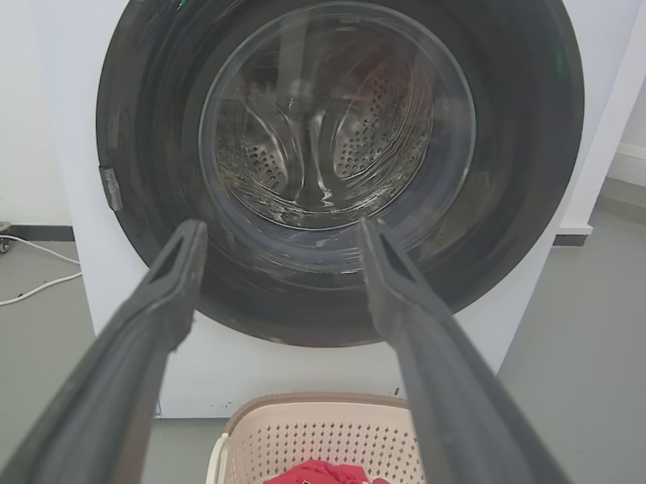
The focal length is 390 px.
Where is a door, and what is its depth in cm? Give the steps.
Position in the image: (520, 130)
Edge pixels: (97, 140), (579, 140)
Apparent span = 579 - 97 = 482 px
Actual span: about 48.8 cm
Distance from the camera = focal length * actual span / apparent span = 390 * 48.8 / 482 = 39.5 cm
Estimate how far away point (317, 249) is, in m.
0.52
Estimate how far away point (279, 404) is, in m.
0.53
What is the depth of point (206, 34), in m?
0.36
